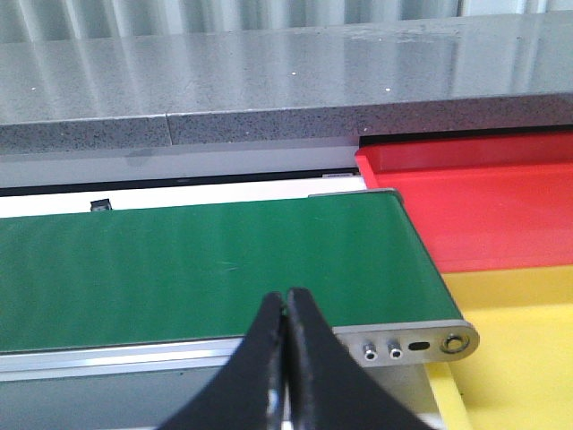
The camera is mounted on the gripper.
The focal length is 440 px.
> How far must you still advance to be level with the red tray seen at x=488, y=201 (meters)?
0.35
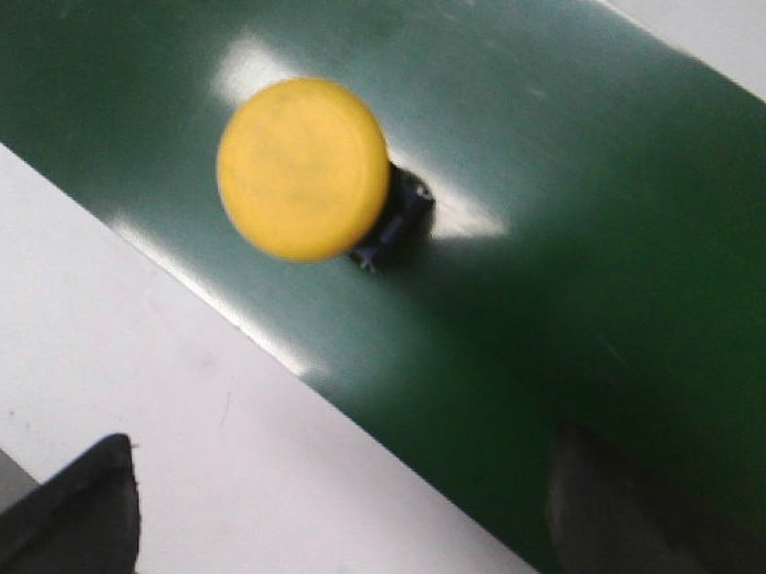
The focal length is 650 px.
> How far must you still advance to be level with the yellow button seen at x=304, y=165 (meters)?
0.03
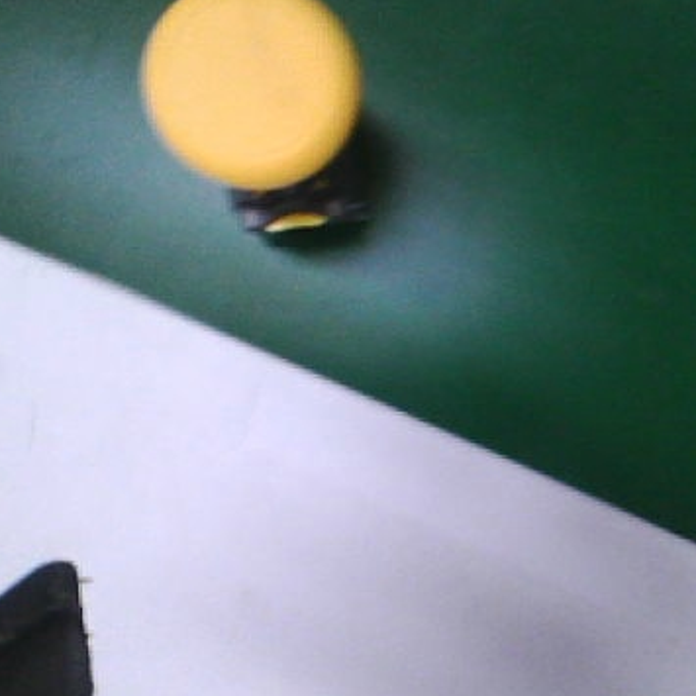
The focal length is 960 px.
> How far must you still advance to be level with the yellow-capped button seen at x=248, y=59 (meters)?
0.08
